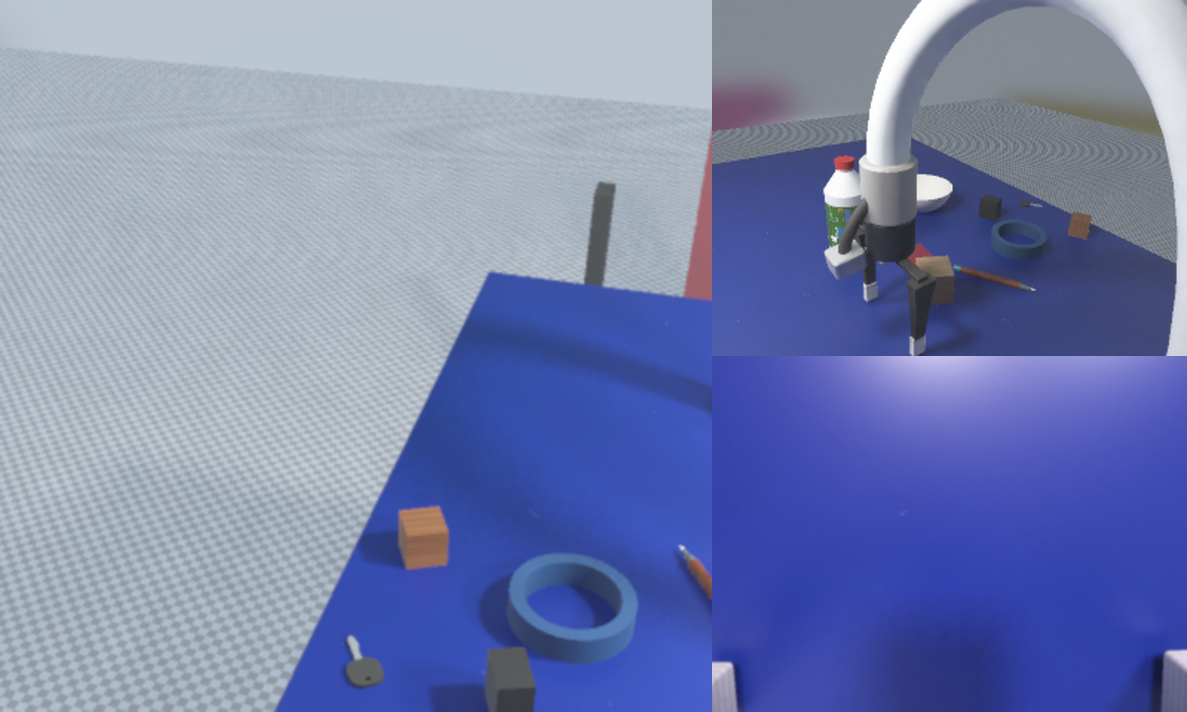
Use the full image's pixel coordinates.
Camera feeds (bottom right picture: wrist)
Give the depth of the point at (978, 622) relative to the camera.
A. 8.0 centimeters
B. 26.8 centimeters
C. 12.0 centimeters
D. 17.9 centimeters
C
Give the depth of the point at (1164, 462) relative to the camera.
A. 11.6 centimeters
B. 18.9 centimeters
A
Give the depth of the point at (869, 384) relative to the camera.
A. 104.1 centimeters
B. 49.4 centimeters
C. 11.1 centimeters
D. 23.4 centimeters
C
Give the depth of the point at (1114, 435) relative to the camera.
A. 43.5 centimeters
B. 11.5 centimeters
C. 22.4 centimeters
B
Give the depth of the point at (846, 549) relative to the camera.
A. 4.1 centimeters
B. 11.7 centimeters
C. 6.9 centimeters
B
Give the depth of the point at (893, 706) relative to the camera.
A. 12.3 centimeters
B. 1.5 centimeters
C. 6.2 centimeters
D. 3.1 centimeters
A
